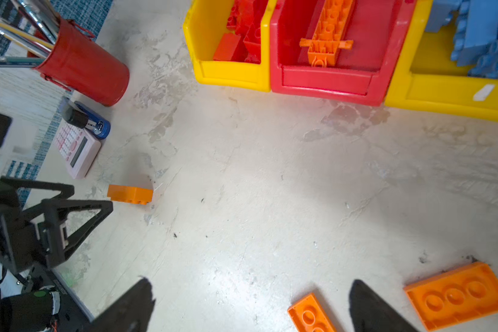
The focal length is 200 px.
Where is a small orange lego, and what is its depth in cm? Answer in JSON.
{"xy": [128, 194], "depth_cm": 31.1}
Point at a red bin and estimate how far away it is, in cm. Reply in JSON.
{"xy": [79, 66], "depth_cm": 34.3}
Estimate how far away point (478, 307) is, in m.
0.167
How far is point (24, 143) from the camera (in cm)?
50.1
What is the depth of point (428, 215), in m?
0.197
